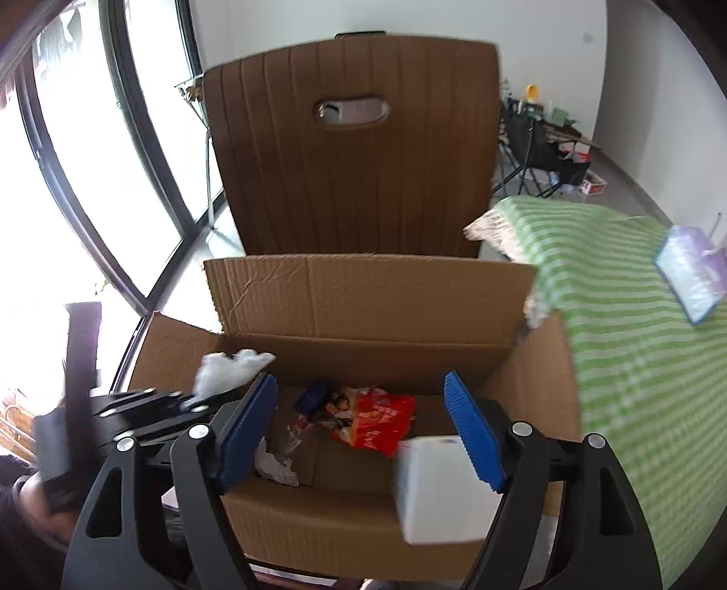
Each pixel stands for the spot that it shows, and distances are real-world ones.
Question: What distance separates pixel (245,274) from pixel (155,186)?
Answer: 60.3 inches

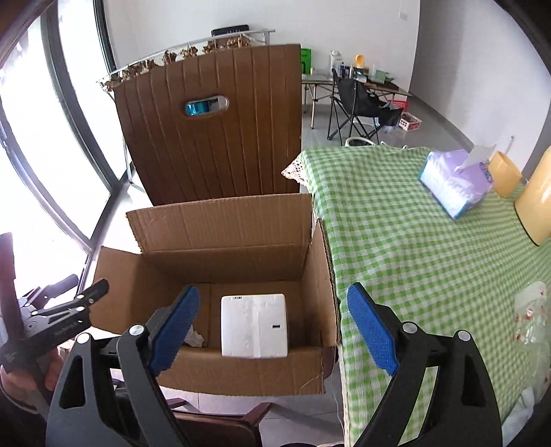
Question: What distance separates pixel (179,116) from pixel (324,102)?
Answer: 74.8 inches

